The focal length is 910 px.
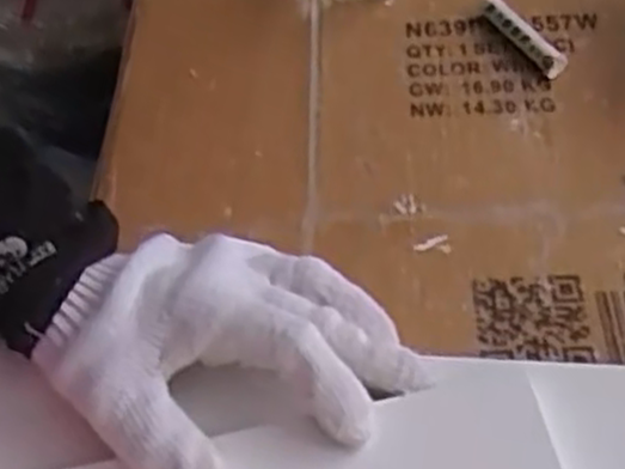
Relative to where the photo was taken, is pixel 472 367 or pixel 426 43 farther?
pixel 426 43

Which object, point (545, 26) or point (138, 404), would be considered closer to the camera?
point (138, 404)

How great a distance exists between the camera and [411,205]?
0.447m

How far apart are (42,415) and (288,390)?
10.1 centimetres

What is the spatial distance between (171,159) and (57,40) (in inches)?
21.05

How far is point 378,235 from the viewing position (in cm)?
44.2

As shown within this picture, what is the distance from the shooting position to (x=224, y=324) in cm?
35.9

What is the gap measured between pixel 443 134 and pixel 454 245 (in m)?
0.066

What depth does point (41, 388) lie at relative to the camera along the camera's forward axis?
38.7 cm

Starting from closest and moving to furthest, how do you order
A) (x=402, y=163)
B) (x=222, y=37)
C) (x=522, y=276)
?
(x=522, y=276), (x=402, y=163), (x=222, y=37)

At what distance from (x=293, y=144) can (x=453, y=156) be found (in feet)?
0.272

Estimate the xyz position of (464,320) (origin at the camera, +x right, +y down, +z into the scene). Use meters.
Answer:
(0.069, 0.038, 0.417)

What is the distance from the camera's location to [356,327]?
1.254 ft

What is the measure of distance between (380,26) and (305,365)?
0.781 ft

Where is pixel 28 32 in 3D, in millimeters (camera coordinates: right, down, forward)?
(-301, -214, 959)

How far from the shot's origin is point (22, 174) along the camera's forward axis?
0.380 m

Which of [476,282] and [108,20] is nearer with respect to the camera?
[476,282]

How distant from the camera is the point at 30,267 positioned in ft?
1.230

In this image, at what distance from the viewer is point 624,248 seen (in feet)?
1.403

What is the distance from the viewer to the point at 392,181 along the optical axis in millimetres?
462

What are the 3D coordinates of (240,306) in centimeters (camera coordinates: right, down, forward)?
(-2.8, 2.8, 36.3)

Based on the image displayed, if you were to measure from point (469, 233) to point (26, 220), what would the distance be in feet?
0.667

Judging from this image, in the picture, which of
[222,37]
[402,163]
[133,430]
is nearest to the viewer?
[133,430]
